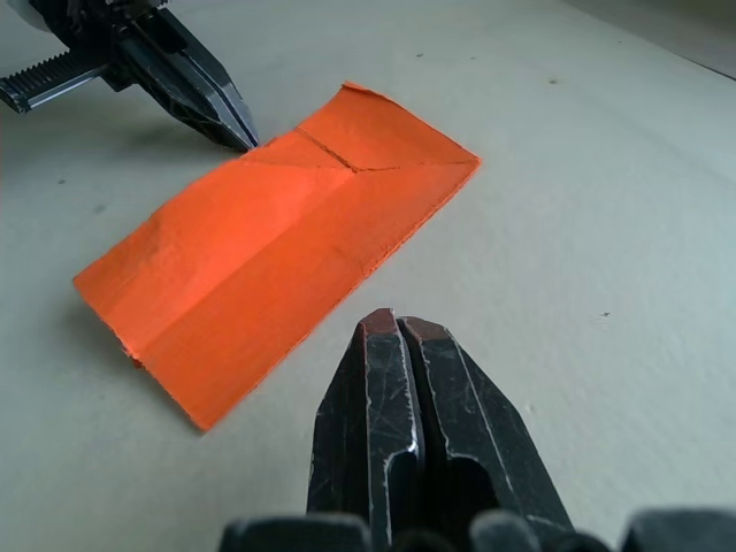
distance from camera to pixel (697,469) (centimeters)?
11.3 centimeters.
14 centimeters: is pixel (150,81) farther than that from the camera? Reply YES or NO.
YES.
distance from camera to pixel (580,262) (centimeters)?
15.4 centimeters.
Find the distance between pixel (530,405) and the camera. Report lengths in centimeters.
12.9 centimeters.
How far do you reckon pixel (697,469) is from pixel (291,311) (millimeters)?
122 millimeters.
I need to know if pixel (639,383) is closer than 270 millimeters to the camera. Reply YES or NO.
YES.
